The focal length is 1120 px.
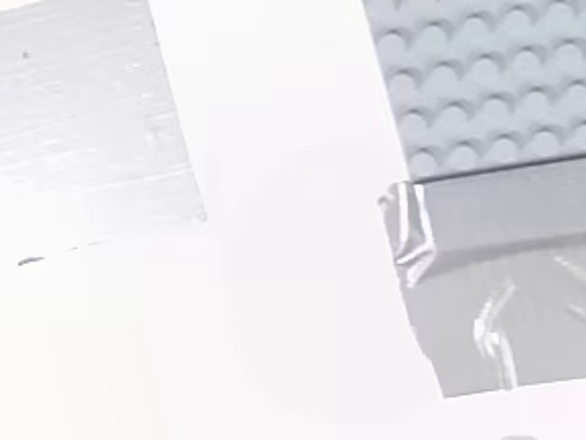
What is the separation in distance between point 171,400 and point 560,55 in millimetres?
119

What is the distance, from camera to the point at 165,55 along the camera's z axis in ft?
0.73

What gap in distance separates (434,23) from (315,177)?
4.0cm

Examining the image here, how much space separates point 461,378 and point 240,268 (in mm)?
52

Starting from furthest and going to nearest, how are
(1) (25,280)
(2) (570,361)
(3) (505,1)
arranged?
(1) (25,280)
(2) (570,361)
(3) (505,1)

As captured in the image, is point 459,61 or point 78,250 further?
point 78,250

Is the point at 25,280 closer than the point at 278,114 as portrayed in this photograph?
No

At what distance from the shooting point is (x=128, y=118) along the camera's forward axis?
0.23 m

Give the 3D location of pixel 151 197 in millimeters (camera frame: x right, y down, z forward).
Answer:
(-30, -5, 236)

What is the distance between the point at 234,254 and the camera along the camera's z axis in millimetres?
236

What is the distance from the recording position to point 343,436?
0.808 ft

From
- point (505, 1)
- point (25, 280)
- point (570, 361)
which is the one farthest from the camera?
point (25, 280)

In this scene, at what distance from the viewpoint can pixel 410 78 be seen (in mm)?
210

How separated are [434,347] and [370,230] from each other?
2.9 centimetres

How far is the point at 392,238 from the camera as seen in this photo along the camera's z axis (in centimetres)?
22.5

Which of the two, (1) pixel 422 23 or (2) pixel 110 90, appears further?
(2) pixel 110 90

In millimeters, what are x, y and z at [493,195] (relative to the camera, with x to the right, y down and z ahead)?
(39, -5, 215)

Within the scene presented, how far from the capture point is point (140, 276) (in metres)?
0.24

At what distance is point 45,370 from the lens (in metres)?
0.26

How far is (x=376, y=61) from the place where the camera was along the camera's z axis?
0.694 ft

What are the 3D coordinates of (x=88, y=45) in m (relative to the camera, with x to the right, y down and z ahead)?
(-0.043, -0.036, 0.226)

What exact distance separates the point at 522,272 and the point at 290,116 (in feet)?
0.18

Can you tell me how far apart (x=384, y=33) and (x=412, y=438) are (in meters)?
0.09
